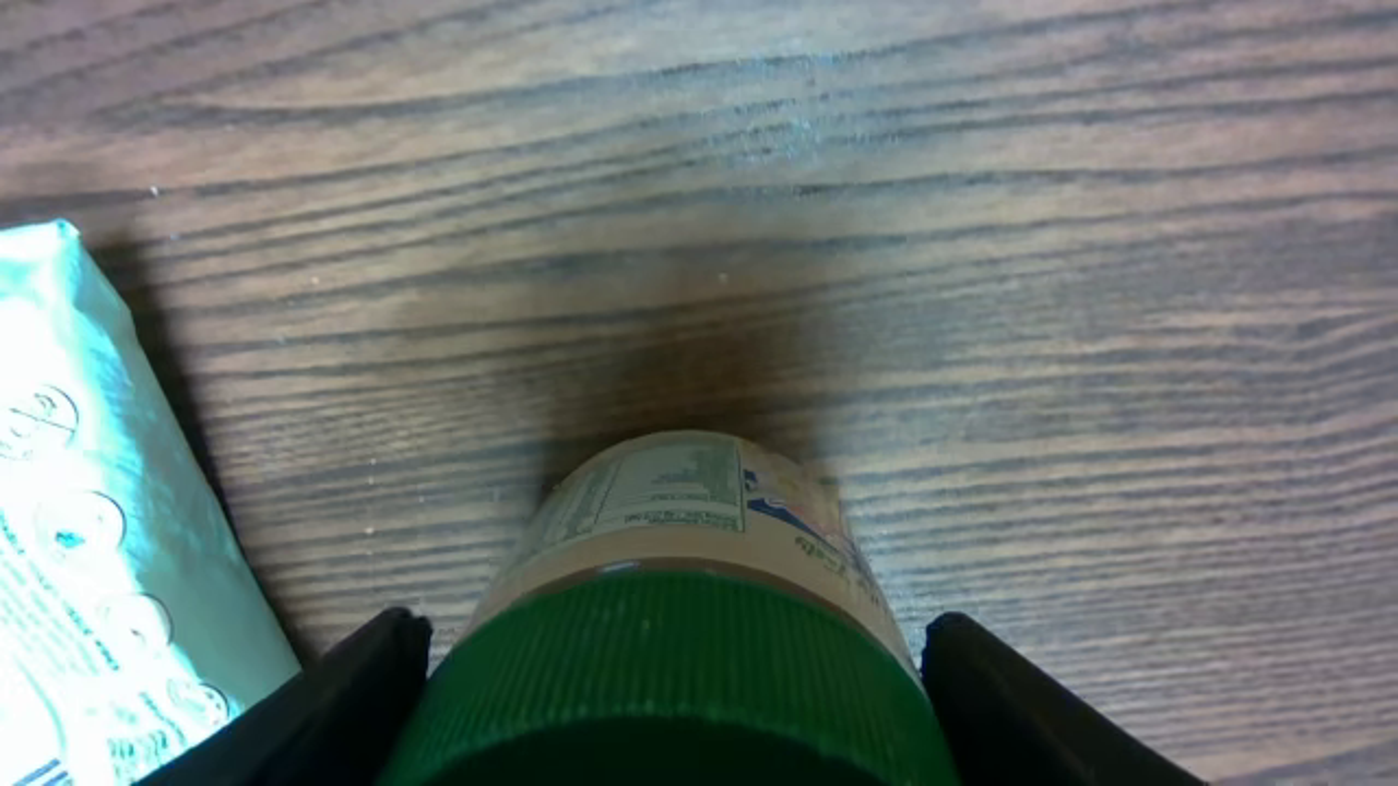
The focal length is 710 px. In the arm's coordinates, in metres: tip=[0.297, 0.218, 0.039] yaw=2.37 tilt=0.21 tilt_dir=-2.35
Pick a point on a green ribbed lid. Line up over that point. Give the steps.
Green ribbed lid: at (678, 691)
Spot straight below the gripper: (693, 512)
Error right in the image: about -0.001 m
Error up in the image: about 0.015 m (measured in the arm's xy plane; from this camera angle, the point appears below the landing spot)
Image right, in the arm's axes = (cos(yaw), sin(yaw)) = (cos(2.37), sin(2.37)) = (-0.717, 0.697)
Image up, in the arm's axes = (-sin(yaw), cos(yaw)) = (-0.697, -0.717)
Move = error right * image right + error up * image up = -0.001 * (-0.717, 0.697) + 0.015 * (-0.697, -0.717) = (-0.010, -0.011) m
New position = tip + move = (0.297, 0.218) + (-0.010, -0.011) = (0.287, 0.207) m
Length of the move = sqrt((-0.010)^2 + (-0.011)^2) = 0.015 m
Lined up already (within 0.02 m)? 0.015 < 0.02, so yes
